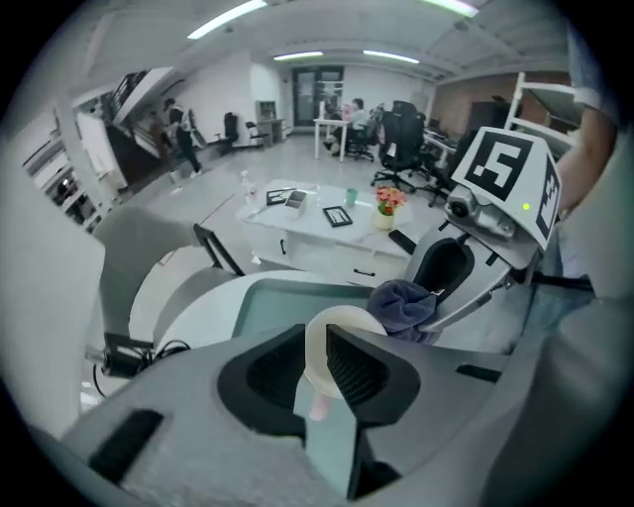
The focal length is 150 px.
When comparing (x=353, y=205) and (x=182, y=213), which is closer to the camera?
(x=353, y=205)

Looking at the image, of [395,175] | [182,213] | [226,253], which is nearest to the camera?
[226,253]

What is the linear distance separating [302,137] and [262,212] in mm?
4875

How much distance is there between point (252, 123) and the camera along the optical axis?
2.98 metres

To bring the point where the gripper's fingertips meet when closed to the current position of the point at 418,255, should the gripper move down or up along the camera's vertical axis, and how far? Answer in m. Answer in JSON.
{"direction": "up", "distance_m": 0.049}

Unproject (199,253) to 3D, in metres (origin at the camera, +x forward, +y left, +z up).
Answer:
(1.135, 1.039, -0.007)

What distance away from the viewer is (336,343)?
9.7cm

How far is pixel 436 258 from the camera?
0.14 m

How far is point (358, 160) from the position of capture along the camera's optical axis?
2751mm

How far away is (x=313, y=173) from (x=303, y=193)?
1770 mm

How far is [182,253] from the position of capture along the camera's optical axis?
44.48 inches

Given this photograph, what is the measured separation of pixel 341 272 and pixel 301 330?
82.3 centimetres

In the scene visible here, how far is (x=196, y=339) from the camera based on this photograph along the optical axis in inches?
7.42

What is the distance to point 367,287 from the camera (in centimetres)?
25.0

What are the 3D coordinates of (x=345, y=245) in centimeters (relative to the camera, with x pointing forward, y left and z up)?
(72.6, -14.0, 3.5)

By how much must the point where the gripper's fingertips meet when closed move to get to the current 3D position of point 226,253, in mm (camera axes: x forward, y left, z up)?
(353, 314, 47)

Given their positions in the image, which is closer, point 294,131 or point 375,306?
point 375,306

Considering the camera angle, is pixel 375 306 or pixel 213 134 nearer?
pixel 375 306

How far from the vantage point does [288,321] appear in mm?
221

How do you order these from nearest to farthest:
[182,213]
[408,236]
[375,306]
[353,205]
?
[375,306] → [408,236] → [353,205] → [182,213]

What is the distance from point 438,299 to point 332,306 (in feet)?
0.52

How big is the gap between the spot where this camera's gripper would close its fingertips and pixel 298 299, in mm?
144

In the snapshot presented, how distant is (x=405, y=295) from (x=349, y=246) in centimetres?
61.4

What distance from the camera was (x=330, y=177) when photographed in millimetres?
2151

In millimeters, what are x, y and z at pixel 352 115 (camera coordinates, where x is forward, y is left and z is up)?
(2158, -654, 2535)

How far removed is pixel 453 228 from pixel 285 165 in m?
2.91

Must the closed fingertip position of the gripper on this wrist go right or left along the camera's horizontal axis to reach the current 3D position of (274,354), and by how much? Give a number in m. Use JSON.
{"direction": "left", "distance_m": 0.030}
